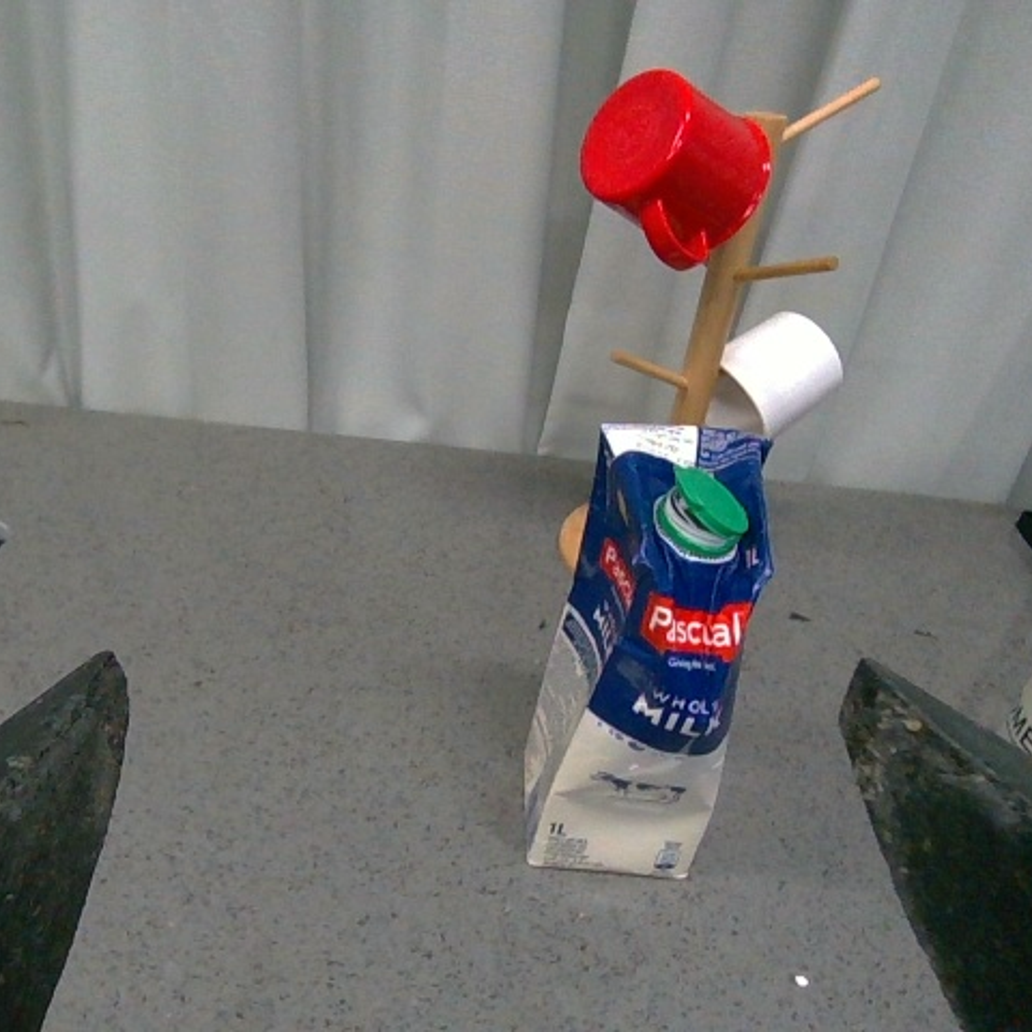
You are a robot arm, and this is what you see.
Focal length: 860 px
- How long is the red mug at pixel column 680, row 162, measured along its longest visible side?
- At full length, the red mug at pixel column 680, row 162 measures close to 93 mm.
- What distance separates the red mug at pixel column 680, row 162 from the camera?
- Relative to the camera, the red mug at pixel column 680, row 162 sits at a depth of 401 mm.
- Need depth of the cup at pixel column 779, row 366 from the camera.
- The camera sees the cup at pixel column 779, row 366 at a depth of 515 mm.
